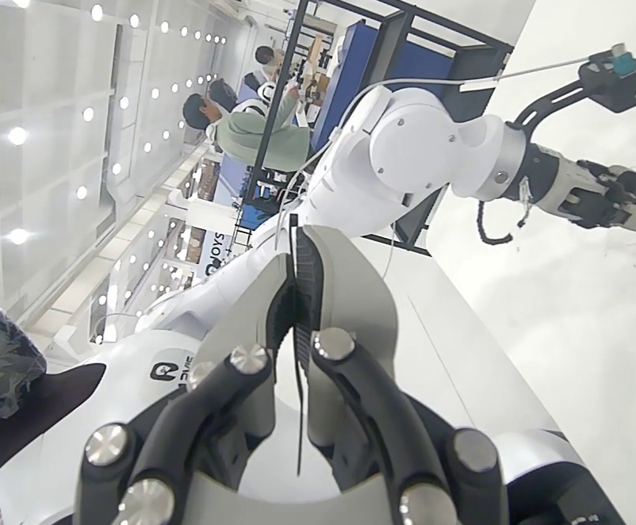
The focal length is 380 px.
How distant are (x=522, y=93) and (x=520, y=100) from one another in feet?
0.041

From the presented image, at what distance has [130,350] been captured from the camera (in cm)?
49.0

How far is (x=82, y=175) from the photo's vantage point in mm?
5218

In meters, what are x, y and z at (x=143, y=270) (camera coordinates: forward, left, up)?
(5.957, 2.740, -0.129)

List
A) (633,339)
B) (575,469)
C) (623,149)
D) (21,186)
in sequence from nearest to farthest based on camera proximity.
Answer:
(633,339) → (623,149) → (575,469) → (21,186)

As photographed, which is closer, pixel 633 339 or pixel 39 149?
pixel 633 339

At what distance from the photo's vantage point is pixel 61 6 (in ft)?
13.285

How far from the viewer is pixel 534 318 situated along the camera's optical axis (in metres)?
0.558

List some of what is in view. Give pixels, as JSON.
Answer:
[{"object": "zip tie", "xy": [299, 423]}]

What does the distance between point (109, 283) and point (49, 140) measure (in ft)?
7.375

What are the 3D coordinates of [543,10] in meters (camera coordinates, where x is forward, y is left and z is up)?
(0.697, -0.417, 0.459)

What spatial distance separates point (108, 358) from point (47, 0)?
536.0 centimetres

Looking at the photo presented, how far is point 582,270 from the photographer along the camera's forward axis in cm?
50.3

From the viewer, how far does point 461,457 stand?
0.232 ft

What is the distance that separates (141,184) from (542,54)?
21.819ft

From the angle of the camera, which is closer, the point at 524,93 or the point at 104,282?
the point at 524,93

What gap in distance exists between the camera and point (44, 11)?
3.839 m

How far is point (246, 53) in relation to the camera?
6.251 m
